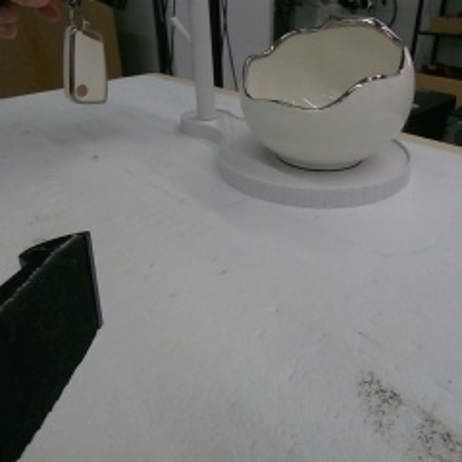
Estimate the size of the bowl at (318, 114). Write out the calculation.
True size ≈ 12.5 cm
Edge pixels: (247, 124), (413, 69)
Size in the image = √((413 − 247)² + (124 − 69)²) = 175 px
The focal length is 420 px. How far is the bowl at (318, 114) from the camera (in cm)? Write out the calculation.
Depth = focal length × true size ÷ size in the image = 420 × 12.5 ÷ 175 = 30.0 cm
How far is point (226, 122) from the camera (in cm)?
44.0
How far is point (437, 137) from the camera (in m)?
1.76
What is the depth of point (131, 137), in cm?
44.6
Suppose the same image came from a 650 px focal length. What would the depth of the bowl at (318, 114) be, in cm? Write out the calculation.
Depth = focal length × true size ÷ size in the image = 650 × 12.5 ÷ 175 = 46.4 cm
